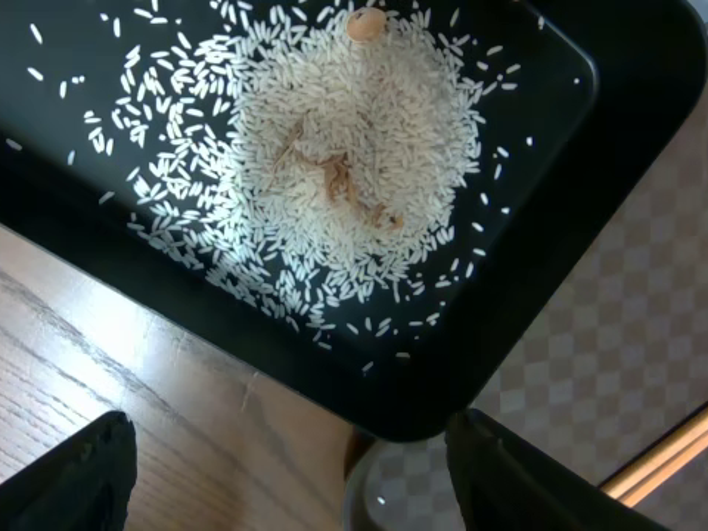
What is the vertical displacement of the black tray located at (640,39) from the gripper axis in the gripper's frame (inches)? Answer in a sentence.
To line the gripper up with the black tray located at (640,39) in its own frame, it must move 2.8 inches up.
Along the approach axis only, how far from the fingertips to the black tray located at (640,39) (inches)? Answer in a sentence.
Projected onto the approach axis, the distance from the fingertips to the black tray located at (640,39) comes to 5.0 inches.
The black tray located at (640,39) on the left side of the tool? (yes/no)
No.
